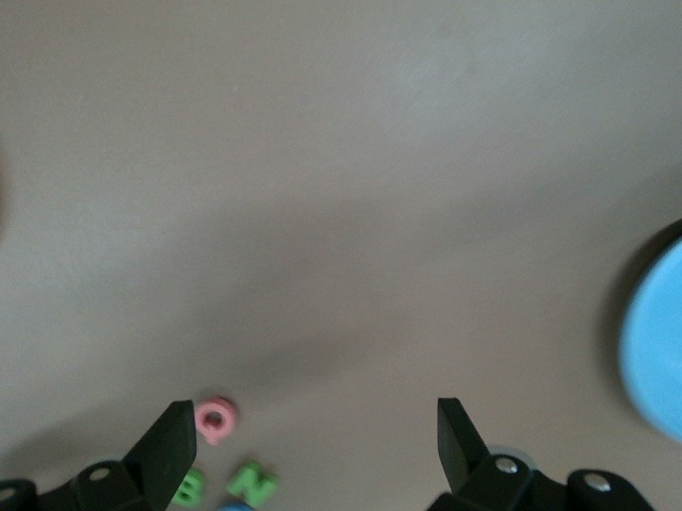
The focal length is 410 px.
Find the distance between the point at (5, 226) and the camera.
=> 12.1 in.
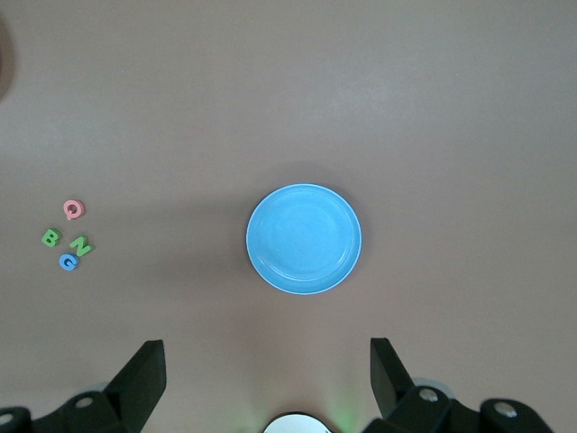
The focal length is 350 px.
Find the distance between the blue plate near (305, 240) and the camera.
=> 24.4 in.
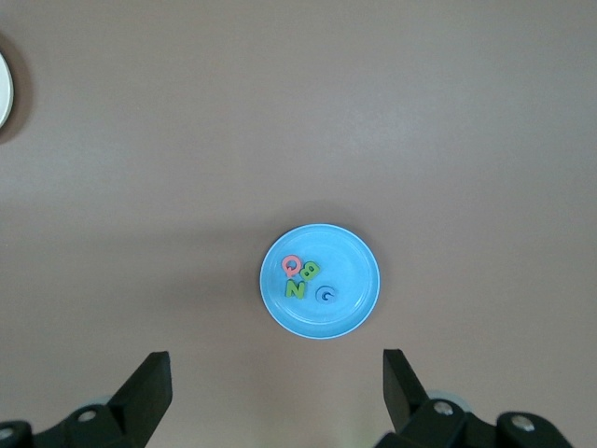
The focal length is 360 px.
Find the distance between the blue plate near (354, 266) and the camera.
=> 23.9 in.
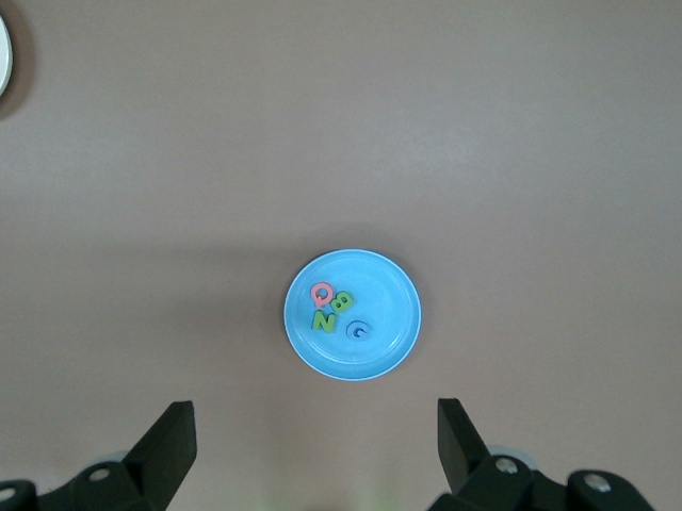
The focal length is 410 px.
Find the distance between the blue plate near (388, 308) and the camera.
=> 24.0 in.
